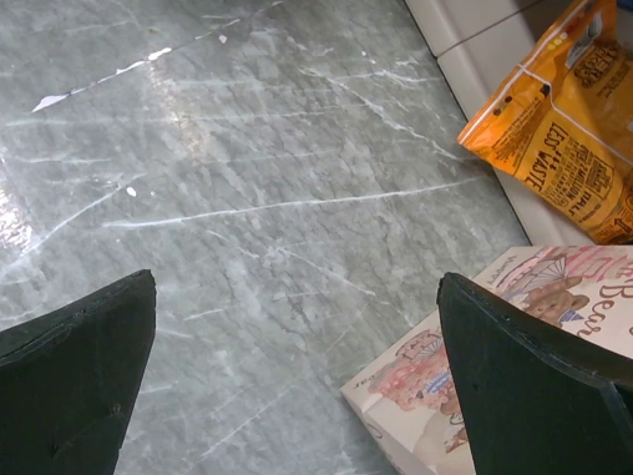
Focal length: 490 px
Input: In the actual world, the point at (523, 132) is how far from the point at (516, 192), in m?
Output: 0.066 meters.
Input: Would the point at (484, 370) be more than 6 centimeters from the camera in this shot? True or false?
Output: True.
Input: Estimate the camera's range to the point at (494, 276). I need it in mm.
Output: 429 millimeters.
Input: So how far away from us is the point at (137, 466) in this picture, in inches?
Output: 14.6 inches.
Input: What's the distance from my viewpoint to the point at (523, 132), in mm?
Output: 393 millimeters.
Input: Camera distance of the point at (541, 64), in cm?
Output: 38.0 centimeters.
